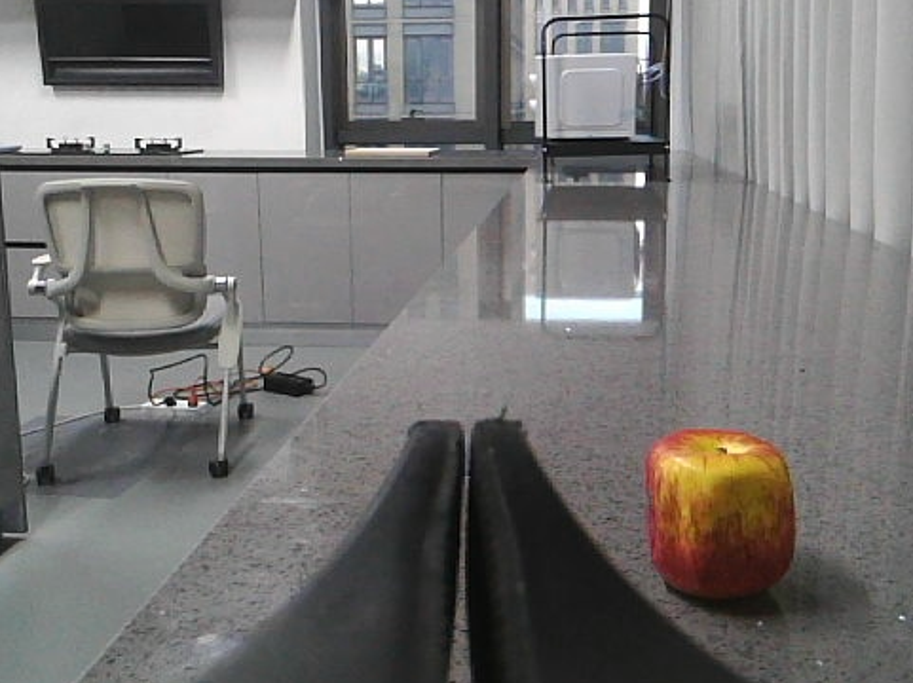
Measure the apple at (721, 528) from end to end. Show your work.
Actual size ~ 7.6 cm
Edge pixels: (721, 429), (721, 600)
Apparent size = 600 - 429 = 171 px
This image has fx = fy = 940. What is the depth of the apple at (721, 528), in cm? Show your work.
Depth = focal length * actual size / apparent size = 940 * 7.6 / 171 = 41.8 cm
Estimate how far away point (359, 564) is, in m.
0.089
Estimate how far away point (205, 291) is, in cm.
264.0
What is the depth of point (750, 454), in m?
0.411
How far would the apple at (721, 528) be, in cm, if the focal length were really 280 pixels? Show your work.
Depth = focal length * actual size / apparent size = 280 * 7.6 / 171 = 12.4 cm
